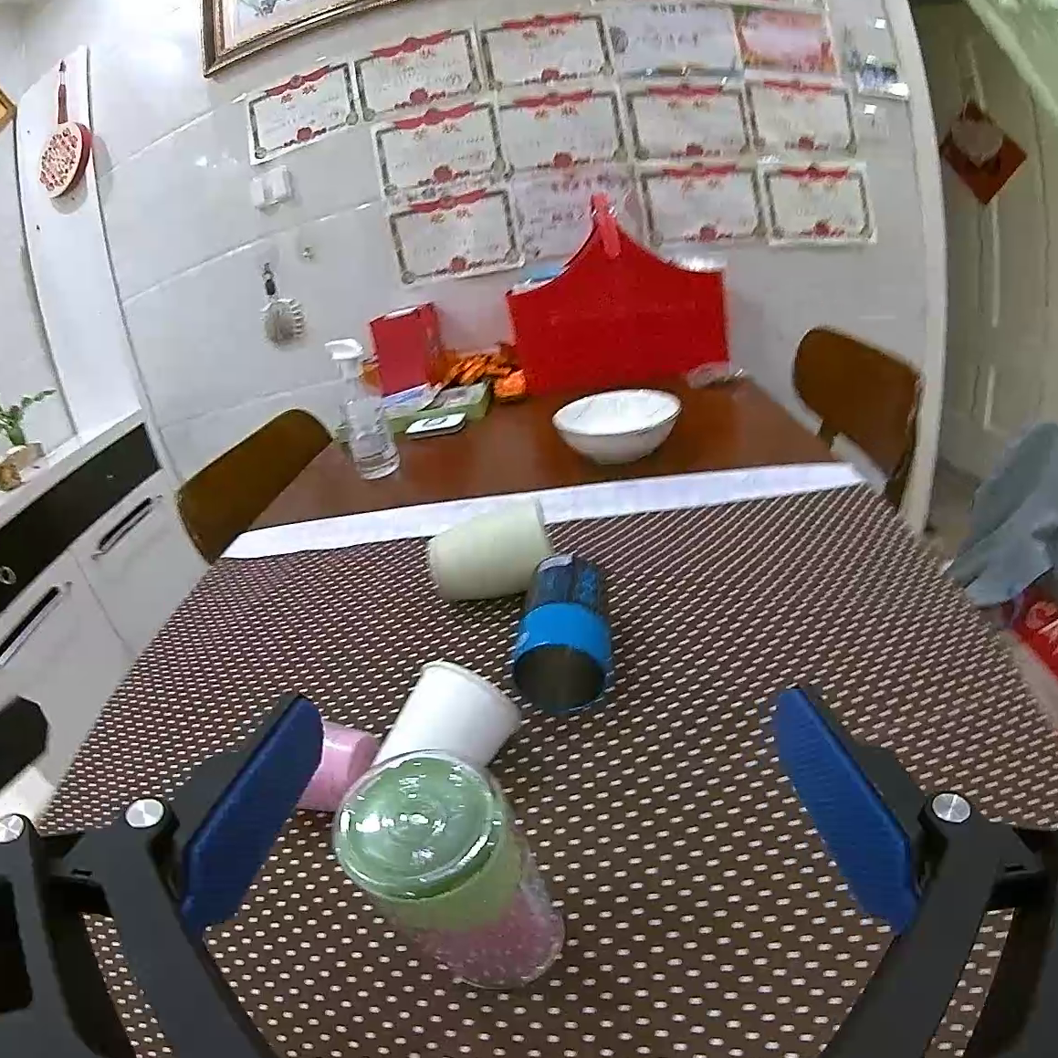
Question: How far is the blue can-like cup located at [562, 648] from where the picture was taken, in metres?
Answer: 0.36 metres.

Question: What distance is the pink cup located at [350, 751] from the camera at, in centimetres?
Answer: Estimated at 31 centimetres.

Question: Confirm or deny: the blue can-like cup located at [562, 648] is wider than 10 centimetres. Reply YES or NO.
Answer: NO

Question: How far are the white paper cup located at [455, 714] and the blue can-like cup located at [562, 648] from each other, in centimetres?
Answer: 8 centimetres

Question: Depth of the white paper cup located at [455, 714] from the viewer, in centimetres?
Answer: Around 32 centimetres.

